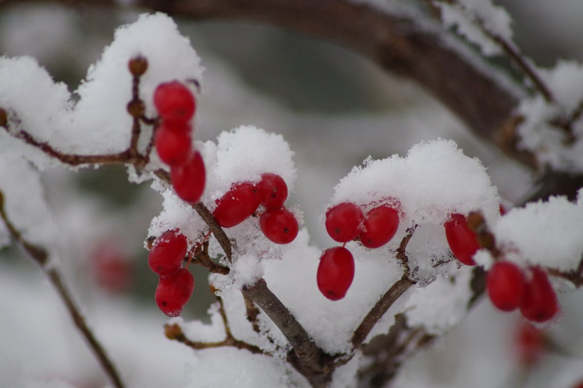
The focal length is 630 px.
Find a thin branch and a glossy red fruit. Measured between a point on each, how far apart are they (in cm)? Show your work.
Thin branch: pixel (198, 345), depth ≈ 14.0 cm
Glossy red fruit: pixel (538, 297), depth ≈ 10.5 cm
Gap across the image ≈ 6.4 cm
Depth gap = 14.0 - 10.5 = 3.5 cm
Straight-line distance = √(gap across the image² + depth gap²) = √(6.4² + 3.5²) = 7.3 cm
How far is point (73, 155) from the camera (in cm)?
10.9
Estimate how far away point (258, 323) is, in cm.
13.9
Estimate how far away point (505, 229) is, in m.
0.110
